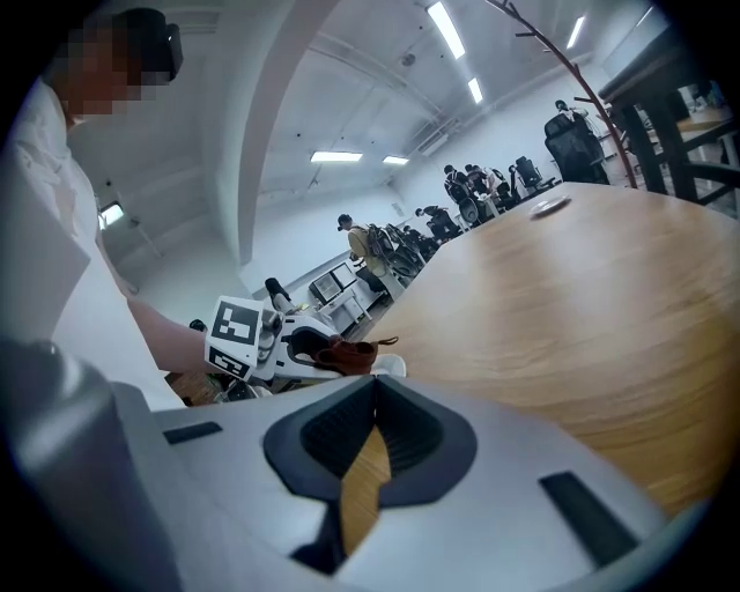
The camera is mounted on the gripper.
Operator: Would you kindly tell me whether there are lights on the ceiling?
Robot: Yes, there are.
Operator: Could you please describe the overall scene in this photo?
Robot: This is a wide fisheye view of a bright indoor workspace with white walls and a light wood-coloured table. A person in a white top stands on the left, near a white gripper device with black-and-white square markers and a brown shoe-like item. Several other people and some black office chairs can be seen in the background.
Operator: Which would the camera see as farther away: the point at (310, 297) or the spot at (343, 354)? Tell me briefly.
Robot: Probably the point at (310, 297).
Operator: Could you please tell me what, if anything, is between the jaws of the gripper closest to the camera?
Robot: Nothing, they appear empty.
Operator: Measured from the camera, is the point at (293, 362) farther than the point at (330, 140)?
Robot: No.
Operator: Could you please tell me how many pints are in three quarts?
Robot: Six pints.
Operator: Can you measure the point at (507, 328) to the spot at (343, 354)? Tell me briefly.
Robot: That's roughly 0.23m.
